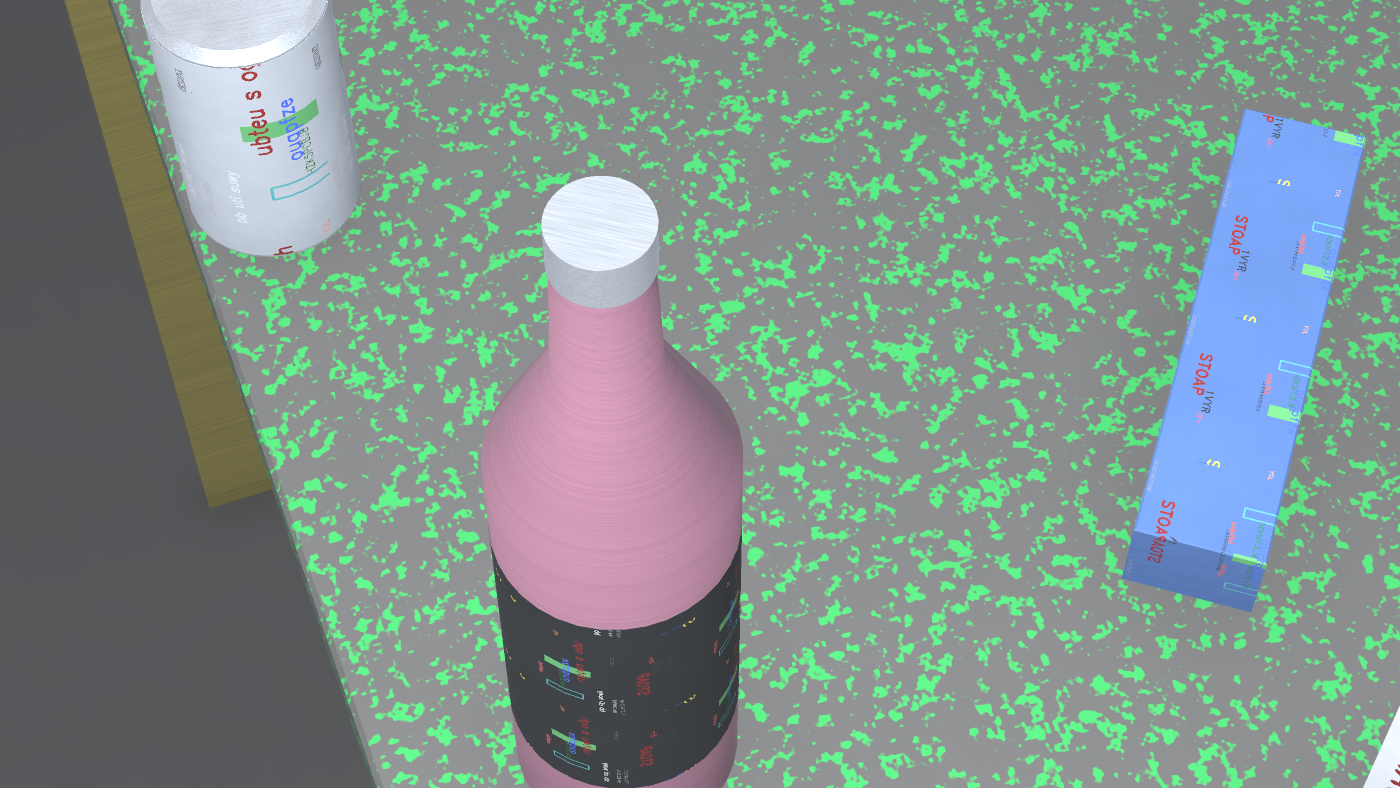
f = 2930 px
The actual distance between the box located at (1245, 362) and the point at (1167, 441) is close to 4.5 centimetres.
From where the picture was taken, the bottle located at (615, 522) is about 81.9 centimetres away.
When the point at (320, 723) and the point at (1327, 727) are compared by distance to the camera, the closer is the point at (1327, 727).
